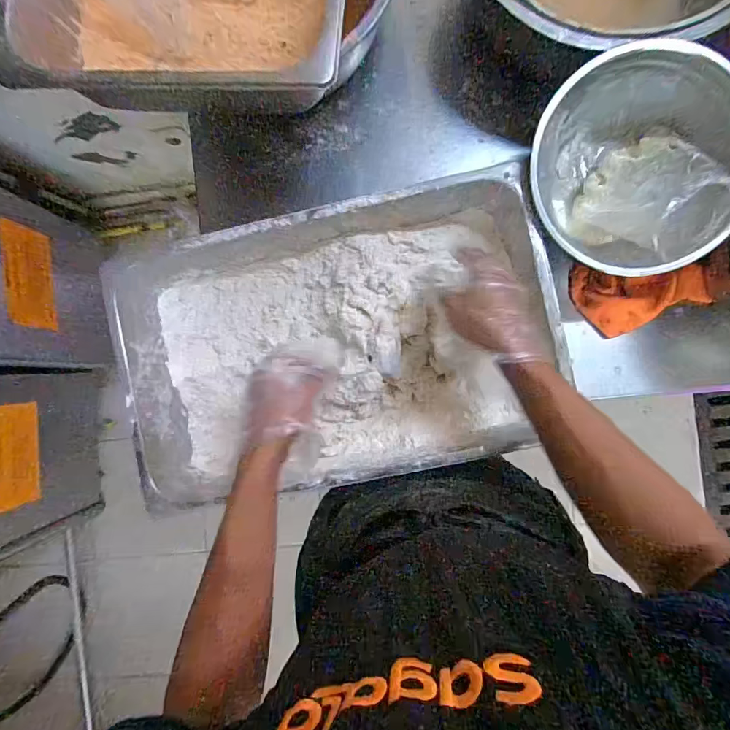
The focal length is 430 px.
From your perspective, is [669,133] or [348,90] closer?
[669,133]

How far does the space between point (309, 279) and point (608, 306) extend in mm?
398

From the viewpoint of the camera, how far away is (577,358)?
1.915 feet

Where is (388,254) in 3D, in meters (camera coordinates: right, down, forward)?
(0.032, -0.147, 0.570)

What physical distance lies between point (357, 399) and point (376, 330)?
92 millimetres

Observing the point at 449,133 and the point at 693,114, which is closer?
the point at 693,114

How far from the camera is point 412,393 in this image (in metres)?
0.58

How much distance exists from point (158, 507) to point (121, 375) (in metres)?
0.17

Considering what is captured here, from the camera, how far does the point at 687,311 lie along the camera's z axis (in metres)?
0.55

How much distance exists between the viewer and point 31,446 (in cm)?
41.7

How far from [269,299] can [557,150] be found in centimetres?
42.6

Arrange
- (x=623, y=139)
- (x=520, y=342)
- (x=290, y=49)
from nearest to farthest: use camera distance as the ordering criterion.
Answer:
(x=520, y=342)
(x=290, y=49)
(x=623, y=139)

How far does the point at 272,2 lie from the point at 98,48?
0.20 m

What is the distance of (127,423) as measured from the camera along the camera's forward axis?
517 millimetres

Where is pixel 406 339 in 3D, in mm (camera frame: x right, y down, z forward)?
(53, -32, 537)

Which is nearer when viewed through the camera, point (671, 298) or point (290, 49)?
point (290, 49)

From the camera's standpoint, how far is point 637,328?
564 mm

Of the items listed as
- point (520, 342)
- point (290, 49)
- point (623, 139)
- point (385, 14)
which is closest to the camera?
point (520, 342)

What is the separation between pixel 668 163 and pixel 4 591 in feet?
2.54

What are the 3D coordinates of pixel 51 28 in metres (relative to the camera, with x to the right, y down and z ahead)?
(-0.318, -0.341, 0.435)

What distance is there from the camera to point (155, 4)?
452mm

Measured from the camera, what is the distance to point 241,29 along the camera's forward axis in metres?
0.46

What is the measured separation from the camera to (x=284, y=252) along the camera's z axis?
591 millimetres
